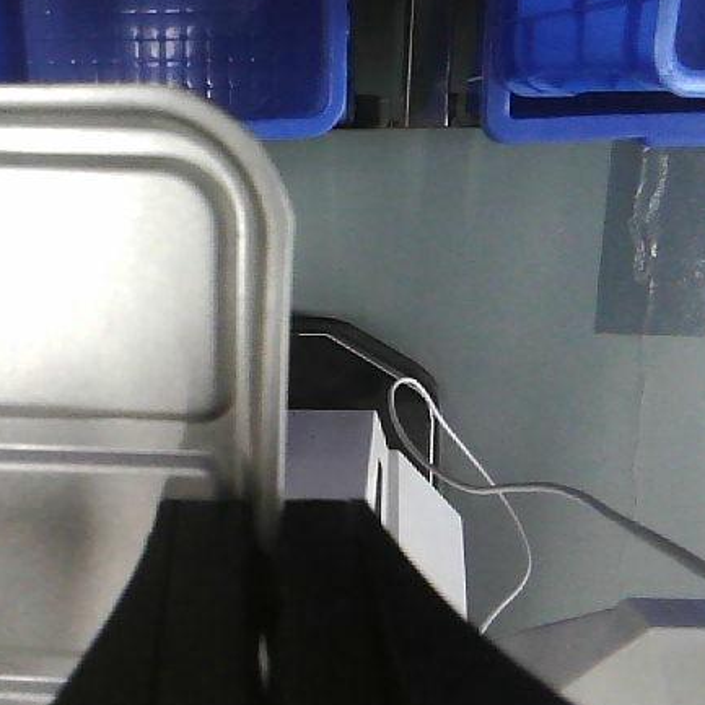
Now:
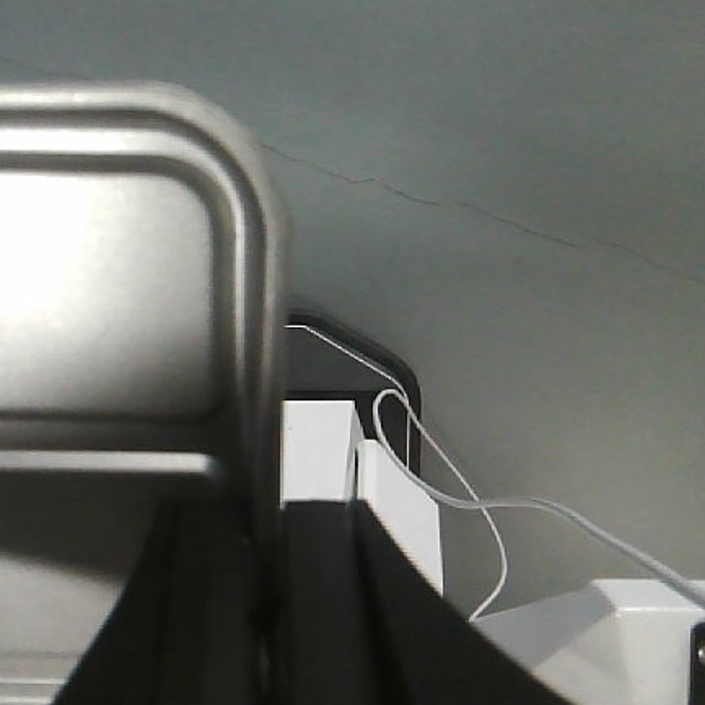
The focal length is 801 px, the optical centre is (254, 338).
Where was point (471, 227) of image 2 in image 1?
[498, 238]
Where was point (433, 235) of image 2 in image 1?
[460, 246]
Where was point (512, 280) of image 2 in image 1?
[538, 292]
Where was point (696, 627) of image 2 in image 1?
out of view
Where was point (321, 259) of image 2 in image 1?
[346, 269]
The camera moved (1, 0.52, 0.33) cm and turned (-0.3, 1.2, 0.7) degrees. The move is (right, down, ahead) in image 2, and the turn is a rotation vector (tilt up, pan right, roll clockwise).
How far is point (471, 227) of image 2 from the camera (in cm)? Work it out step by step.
In image 1: (498, 238)
Lens distortion: small
Without the rotation = (498, 238) rotated by (0.3, -1.2, -0.7) degrees = (479, 232)
Shift in x = 479 - 471 = 8 px, too small to triangulate
Depth ~ 100.2 cm
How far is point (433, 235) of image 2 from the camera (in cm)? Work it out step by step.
In image 1: (460, 246)
Lens distortion: small
Without the rotation = (460, 246) rotated by (0.3, -1.2, -0.7) degrees = (441, 240)
Shift in x = 441 - 433 = 8 px, too small to triangulate
Depth ~ 100.8 cm
